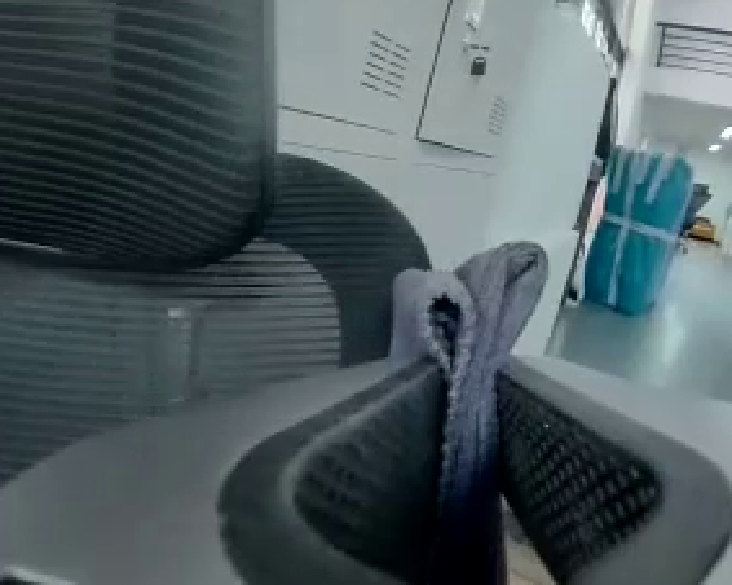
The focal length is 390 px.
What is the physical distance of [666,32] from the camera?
421.5 cm

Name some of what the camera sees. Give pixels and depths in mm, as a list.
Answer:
- grey-blue cloth (477, 399): 102 mm

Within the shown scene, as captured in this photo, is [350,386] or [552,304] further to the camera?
[552,304]

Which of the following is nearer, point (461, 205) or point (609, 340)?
point (461, 205)

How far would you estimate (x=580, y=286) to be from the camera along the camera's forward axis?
207.9cm

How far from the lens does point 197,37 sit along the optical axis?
88 mm

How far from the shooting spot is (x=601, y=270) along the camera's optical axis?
6.493 feet

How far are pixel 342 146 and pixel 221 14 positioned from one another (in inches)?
12.82

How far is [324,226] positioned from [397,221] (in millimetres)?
36

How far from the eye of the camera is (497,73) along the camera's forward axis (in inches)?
21.60

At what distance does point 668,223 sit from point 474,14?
1.99 m

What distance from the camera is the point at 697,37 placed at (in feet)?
12.85

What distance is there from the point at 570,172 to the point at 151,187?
3.460 feet

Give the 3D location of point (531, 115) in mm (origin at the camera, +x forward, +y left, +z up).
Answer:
(682, -327, 347)

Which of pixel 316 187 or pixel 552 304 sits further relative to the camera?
pixel 552 304

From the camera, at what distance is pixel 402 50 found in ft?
1.28

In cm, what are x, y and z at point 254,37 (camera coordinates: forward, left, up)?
(8.7, 3.2, 6.2)

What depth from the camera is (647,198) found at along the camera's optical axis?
169.8cm
